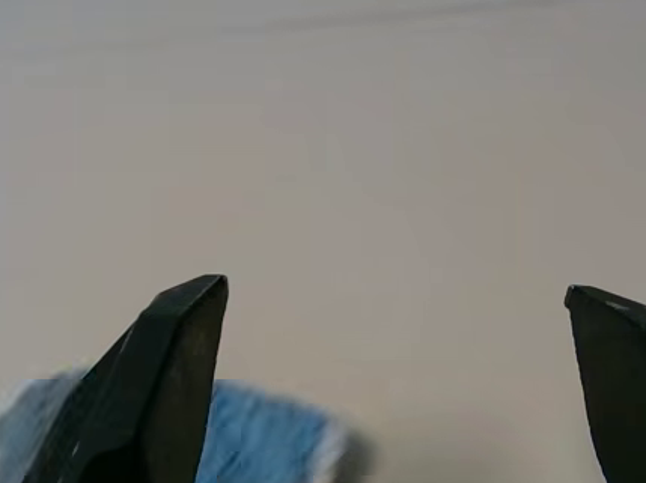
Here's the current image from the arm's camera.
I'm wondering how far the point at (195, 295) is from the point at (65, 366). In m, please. around 0.183 m
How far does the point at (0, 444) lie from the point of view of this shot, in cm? around 23.4 cm
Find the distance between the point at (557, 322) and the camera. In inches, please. around 8.8 in
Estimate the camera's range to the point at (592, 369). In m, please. around 0.108 m
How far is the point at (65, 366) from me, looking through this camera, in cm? around 25.8 cm
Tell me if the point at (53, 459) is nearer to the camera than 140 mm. yes
